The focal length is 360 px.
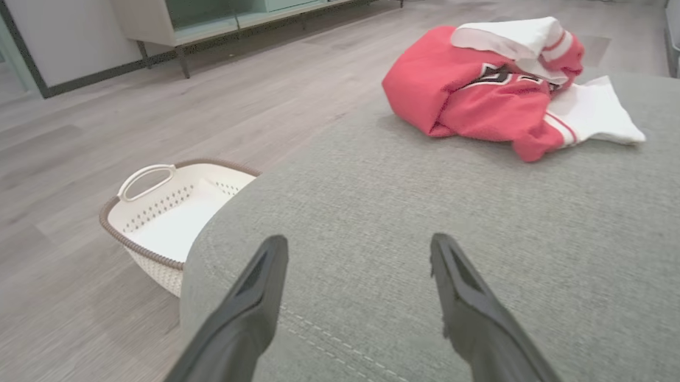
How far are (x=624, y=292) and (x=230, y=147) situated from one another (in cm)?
107.1

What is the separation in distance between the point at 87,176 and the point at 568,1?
348.0 cm

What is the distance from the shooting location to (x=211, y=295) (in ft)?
0.745

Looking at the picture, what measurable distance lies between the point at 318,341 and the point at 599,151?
0.231 metres

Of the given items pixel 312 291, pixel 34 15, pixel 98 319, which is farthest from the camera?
pixel 34 15

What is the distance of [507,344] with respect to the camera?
6.7cm

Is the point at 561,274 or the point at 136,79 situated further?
the point at 136,79

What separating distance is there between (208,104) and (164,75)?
0.502 meters

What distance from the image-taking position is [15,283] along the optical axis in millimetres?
708

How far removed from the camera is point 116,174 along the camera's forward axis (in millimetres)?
1023

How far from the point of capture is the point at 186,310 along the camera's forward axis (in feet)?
0.792

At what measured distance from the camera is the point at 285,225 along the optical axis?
0.786 ft

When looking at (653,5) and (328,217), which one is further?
(653,5)

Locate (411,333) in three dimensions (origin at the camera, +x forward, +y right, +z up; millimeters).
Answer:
(170, 35, -70)

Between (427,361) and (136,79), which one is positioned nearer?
(427,361)

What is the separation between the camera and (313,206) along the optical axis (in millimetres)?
248

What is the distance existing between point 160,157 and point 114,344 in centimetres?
63.8

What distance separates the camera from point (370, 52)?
1.858 meters

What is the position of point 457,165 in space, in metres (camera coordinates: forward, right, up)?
(0.257, 0.084, 0.018)

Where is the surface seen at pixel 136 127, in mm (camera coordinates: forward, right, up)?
(1272, -694, 215)

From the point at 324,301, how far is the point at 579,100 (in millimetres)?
291

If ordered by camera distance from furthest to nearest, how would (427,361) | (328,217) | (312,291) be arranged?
(328,217), (312,291), (427,361)

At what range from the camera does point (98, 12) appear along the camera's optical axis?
1.595 m
